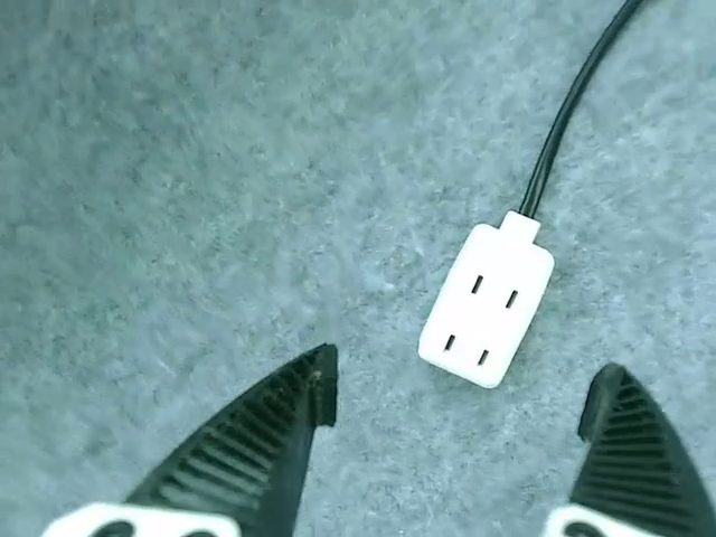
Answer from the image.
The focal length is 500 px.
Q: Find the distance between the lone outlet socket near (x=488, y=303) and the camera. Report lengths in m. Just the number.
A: 0.164
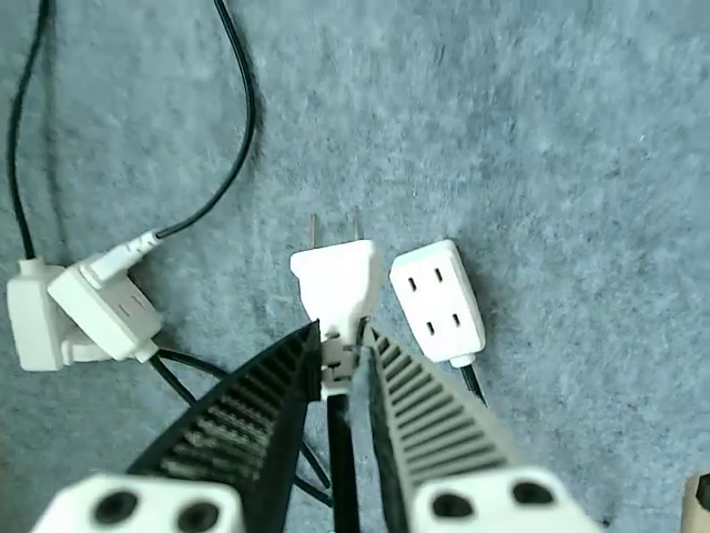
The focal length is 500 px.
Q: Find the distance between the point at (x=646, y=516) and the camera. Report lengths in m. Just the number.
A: 0.252
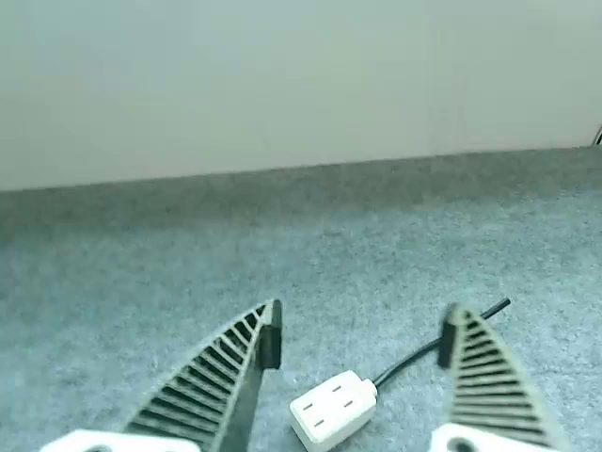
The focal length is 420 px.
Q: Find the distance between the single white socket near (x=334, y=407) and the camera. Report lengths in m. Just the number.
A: 0.238
